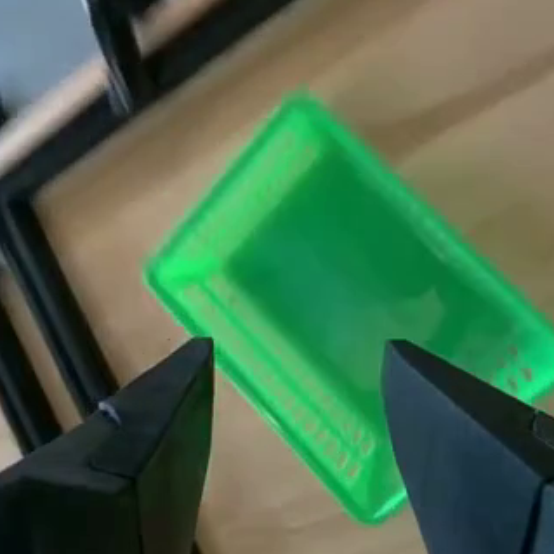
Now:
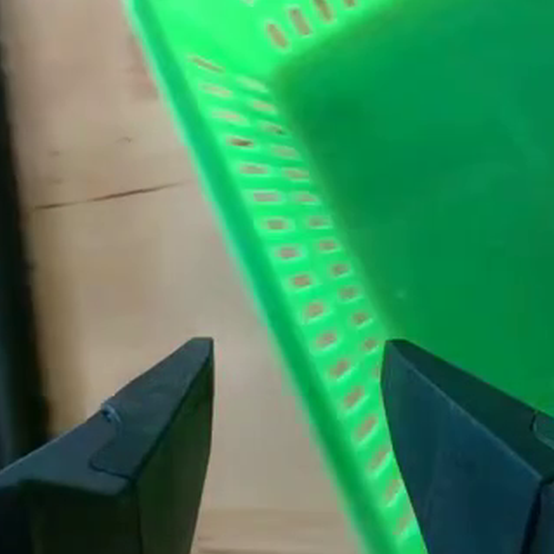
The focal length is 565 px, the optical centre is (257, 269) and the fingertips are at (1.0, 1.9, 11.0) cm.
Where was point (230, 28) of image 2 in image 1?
[198, 263]
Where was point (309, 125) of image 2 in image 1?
[250, 286]
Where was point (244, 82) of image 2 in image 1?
[210, 285]
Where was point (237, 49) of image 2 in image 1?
[203, 269]
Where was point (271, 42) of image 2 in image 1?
[219, 255]
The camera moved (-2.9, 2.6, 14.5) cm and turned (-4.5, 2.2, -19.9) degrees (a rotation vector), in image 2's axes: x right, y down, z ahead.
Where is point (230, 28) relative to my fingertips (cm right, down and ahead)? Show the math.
Match in image 1: (198, 263)
Lens distortion: small
Without the rotation = (198, 263) rotated by (4.5, -2.2, 19.9) degrees = (189, 196)
Shift in y = 196 − 28 = 168 px
Pixels from centre = 196 − 269 = -73 px
Depth = (focal length × move down − pixels from centre × move ahead) / shift = (565 × 2.6 − (-73) × 14.5) / 168 = (1469 − (-1058.5)) / 168 = 2527.5 / 168 = 15.0 cm
Right of the camera = (x − centre x) × depth / focal length = (230 − 257) × 15.0 / 565 = -0.7 cm
Down from the camera = (y − centre y) × depth / focal length = (28 − 269) × 15.0 / 565 = -6.4 cm
From the fingertips = (right, down, depth) − fingertips = (-0.7, -6.4, 15.0) − (1.0, 1.9, 11.0) = (-1.7, -8.3, 4.0) cm
Between the fingers? no
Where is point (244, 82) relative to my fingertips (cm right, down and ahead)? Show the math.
Match in image 1: (210, 285)
Lens distortion: small
Without the rotation = (210, 285) rotated by (4.5, -2.2, 19.9) degrees = (193, 221)
Shift in y = 221 − 82 = 139 px
Pixels from centre = 221 − 269 = -48 px
Depth = (focal length × move down − pixels from centre × move ahead) / shift = (565 × 2.6 − (-48) × 14.5) / 139 = (1469 − (-696)) / 139 = 2165 / 139 = 15.6 cm
Right of the camera = (x − centre x) × depth / focal length = (244 − 257) × 15.6 / 565 = -0.4 cm
Down from the camera = (y − centre y) × depth / focal length = (82 − 269) × 15.6 / 565 = -5.2 cm
From the fingertips = (right, down, depth) − fingertips = (-0.4, -5.2, 15.6) − (1.0, 1.9, 11.0) = (-1.4, -7.1, 4.6) cm
Between the fingers? no
